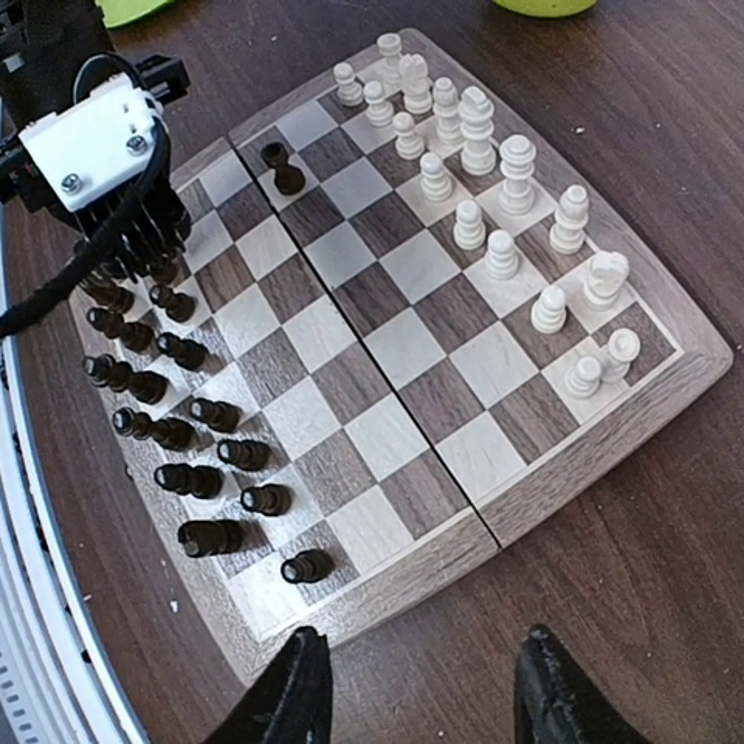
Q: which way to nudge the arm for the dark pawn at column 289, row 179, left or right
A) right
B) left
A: B) left
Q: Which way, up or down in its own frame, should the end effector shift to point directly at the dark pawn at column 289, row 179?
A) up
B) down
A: A) up
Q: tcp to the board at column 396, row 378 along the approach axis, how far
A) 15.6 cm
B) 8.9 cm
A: A) 15.6 cm
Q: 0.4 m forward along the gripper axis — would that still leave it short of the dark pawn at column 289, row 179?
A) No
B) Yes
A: A) No
